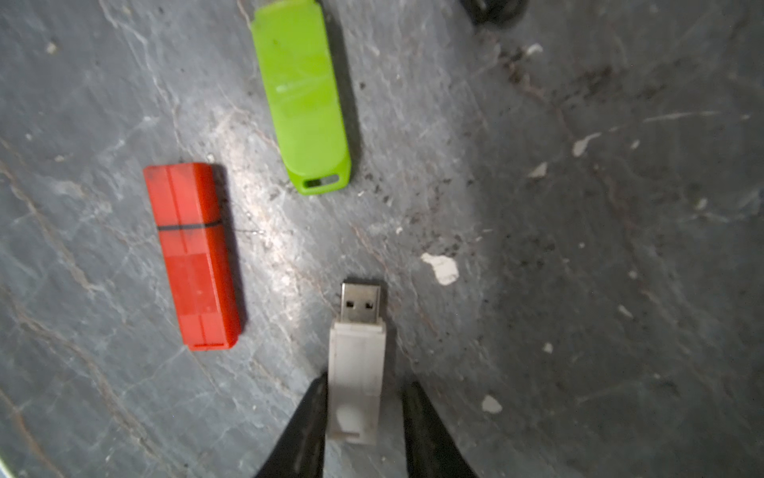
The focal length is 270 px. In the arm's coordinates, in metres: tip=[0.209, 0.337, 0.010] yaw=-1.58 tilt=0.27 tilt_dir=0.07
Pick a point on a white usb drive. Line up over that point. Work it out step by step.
White usb drive: at (357, 373)
Where the gripper would land: (369, 392)
Offset right in the image ≈ -0.004 m
Offset up in the image ≈ 0.012 m
Image right, in the arm's axes = (cos(yaw), sin(yaw)) = (cos(-1.58), sin(-1.58)) = (-0.009, -1.000)
Image up, in the arm's axes = (-sin(yaw), cos(yaw)) = (1.000, -0.009)
Move = offset right * image right + offset up * image up = -0.004 * (-0.009, -1.000) + 0.012 * (1.000, -0.009) = (0.012, 0.004) m
New position = tip + move = (0.209, 0.337) + (0.012, 0.004) = (0.221, 0.341) m
Length of the move = sqrt(0.012^2 + 0.004^2) = 0.013 m
Already lined up (within 0.02 m)? 0.013 < 0.02, so yes
